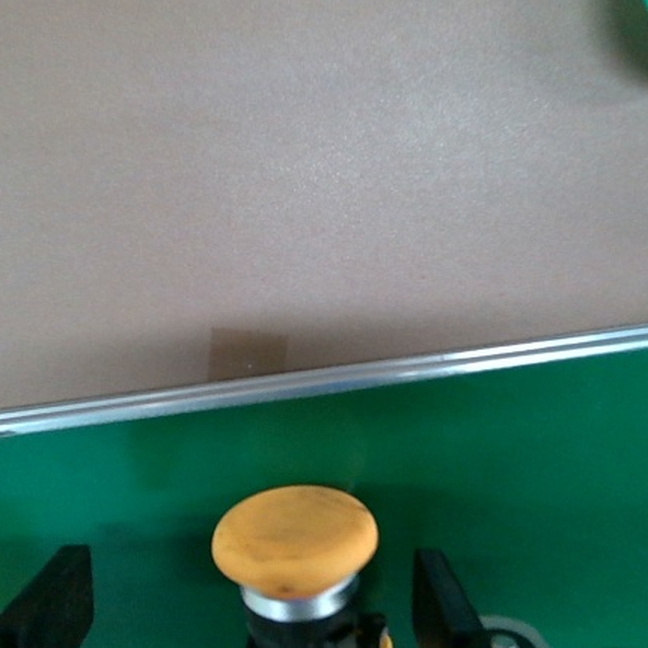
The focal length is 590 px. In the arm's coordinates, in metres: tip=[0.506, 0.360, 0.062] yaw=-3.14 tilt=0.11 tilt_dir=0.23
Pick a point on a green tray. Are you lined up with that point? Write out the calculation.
Green tray: pixel (596, 492)
Going straight down, the gripper lands at: (257, 567)
Error right in the picture ≈ 0.089 m
Error up in the picture ≈ 0.025 m
Picture right, in the arm's axes = (cos(yaw), sin(yaw)) = (cos(-3.14), sin(-3.14)) = (-1.000, -0.002)
Picture up, in the arm's axes = (-sin(yaw), cos(yaw)) = (0.002, -1.000)
Move = error right · picture right + error up · picture up = 0.089 · (-1.000, -0.002) + 0.025 · (0.002, -1.000) = (-0.089, -0.025) m
New position = tip + move = (0.506, 0.360) + (-0.089, -0.025) = (0.417, 0.335) m
Length of the move = √((-0.089)² + (-0.025)²) = 0.092 m
Lined up (within 0.02 m)? 0.092 ≥ 0.02, so no
